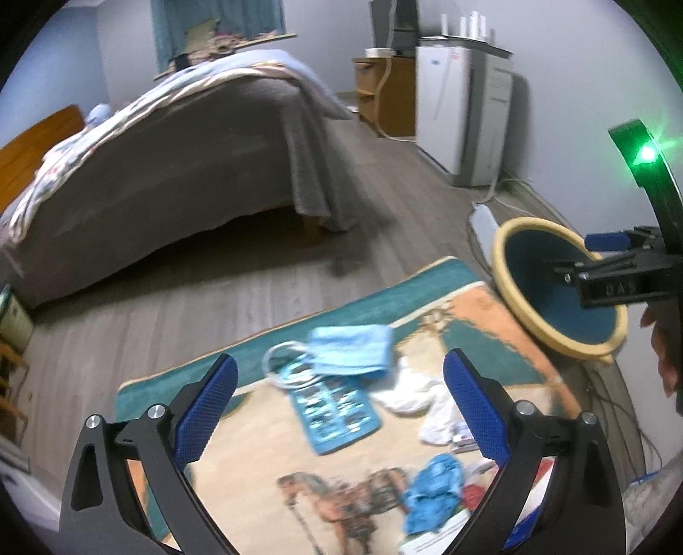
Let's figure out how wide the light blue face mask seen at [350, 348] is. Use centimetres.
5 centimetres

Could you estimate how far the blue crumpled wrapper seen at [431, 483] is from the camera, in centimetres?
16 centimetres

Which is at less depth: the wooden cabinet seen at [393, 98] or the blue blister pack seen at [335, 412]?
the blue blister pack

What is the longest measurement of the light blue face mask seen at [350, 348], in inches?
3 inches

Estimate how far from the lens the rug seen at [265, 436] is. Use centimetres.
21 centimetres

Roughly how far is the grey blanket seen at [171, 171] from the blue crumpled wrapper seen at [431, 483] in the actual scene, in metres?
0.73 metres

